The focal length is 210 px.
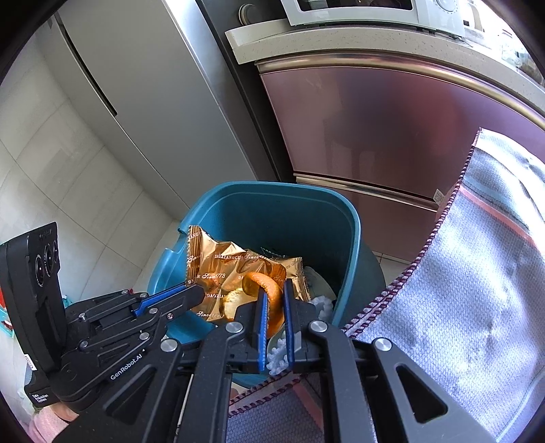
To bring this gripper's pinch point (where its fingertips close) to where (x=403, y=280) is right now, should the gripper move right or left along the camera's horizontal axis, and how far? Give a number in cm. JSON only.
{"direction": "right", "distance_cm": 6.2}

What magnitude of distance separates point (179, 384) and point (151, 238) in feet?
4.786

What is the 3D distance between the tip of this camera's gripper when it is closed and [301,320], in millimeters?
46

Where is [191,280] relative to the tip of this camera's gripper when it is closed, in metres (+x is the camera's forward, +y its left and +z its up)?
(0.030, 0.068, 0.000)

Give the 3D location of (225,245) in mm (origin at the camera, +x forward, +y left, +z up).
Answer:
(172, 40, -8)

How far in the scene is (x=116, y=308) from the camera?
0.127 m

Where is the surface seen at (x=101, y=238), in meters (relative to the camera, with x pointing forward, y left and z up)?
(0.923, 1.018, -0.018)

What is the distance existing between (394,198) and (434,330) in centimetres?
45.9

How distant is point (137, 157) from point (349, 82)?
85.7cm

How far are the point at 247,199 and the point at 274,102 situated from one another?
27.8 centimetres

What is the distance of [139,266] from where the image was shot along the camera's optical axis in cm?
122.4

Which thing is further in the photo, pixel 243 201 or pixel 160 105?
pixel 160 105

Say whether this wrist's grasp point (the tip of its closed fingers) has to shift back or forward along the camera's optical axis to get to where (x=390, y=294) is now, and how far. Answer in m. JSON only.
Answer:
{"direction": "back", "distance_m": 0.043}

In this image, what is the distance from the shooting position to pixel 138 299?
0.140 m

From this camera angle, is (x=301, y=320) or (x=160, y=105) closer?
(x=301, y=320)

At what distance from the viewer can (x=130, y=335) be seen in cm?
9.8

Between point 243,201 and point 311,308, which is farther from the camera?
point 243,201

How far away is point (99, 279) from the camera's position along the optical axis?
0.944 metres

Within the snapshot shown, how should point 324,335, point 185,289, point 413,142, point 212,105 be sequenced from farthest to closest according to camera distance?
point 212,105, point 413,142, point 185,289, point 324,335

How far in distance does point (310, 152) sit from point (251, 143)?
0.143 meters

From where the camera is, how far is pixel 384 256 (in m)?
0.687

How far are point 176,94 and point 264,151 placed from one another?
0.877 ft

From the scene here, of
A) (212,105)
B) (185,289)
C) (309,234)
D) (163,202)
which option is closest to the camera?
(185,289)

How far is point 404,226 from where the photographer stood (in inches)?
19.91

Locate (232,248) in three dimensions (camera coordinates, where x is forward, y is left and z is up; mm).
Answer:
(174, 35, -11)

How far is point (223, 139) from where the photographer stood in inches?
16.83

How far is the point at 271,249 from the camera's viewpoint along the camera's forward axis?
317 mm
